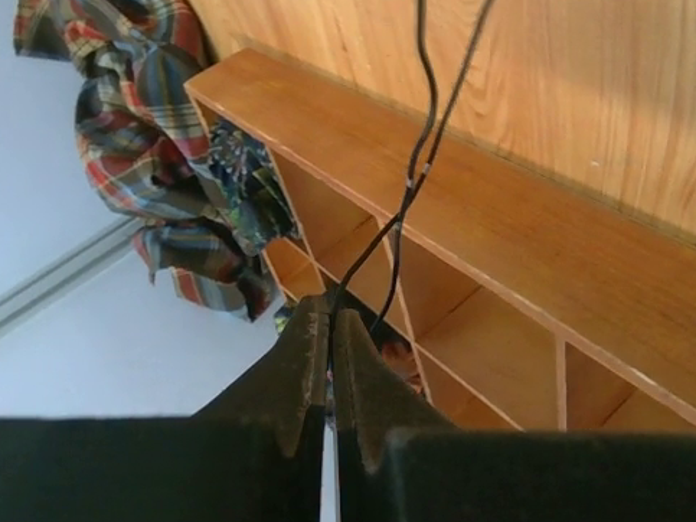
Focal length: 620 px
Left/right direction to push the wooden organiser @ 581,328 to the plaid cloth @ 105,18: left.
toward the plaid cloth @ 105,18, the camera-relative depth direction for the wooden organiser @ 581,328: farther
The way the plaid cloth @ 105,18 must go, vertically in the frame, to land at the wooden organiser @ 581,328 is down.
